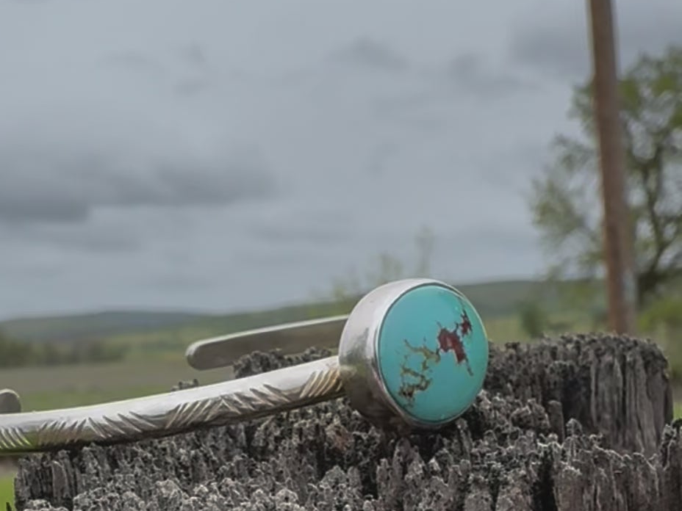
will need to grip the turquoise stone, how wide is it
(Unit: millimeters) Tell me briefly. About 19 mm across.
will need to grip the silver bezel setting, how wide is it
(Unit: millimeters) Tell me briefly. About 18 mm across.
If I drew a straight line from the silver bezel setting at (367, 354) to the turquoise stone at (432, 353), how long would it be in millimeters? Tell me briefly. 9 mm
Report the depth value at the silver bezel setting. (Unit: millimeters) Tell me briefly. Estimated at 217 mm.
